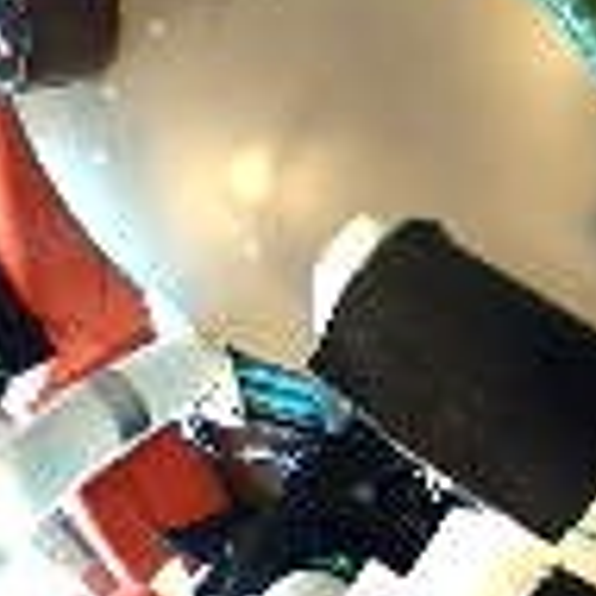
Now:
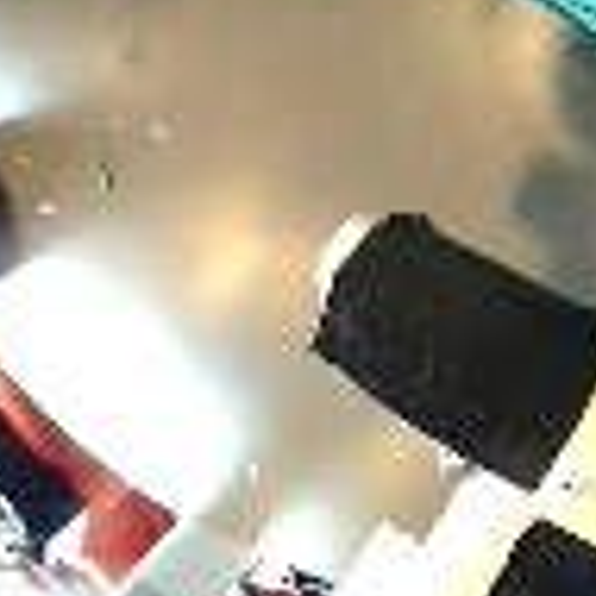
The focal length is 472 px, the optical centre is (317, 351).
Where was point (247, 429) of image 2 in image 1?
[256, 211]
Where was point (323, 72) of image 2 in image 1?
out of view
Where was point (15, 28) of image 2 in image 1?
out of view
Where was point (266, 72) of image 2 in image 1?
out of view
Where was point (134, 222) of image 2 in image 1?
[222, 45]
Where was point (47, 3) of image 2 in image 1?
out of view
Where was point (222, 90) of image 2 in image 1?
out of view
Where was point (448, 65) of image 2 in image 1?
out of view
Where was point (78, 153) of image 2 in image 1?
out of view
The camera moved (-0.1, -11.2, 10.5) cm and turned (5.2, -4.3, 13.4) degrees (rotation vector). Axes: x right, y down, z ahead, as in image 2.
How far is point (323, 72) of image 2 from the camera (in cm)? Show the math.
In image 1: out of view, so can't triangulate
Depth ≈ 14.1 cm
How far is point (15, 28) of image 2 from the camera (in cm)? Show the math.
In image 1: out of view, so can't triangulate
Depth ≈ 19.4 cm
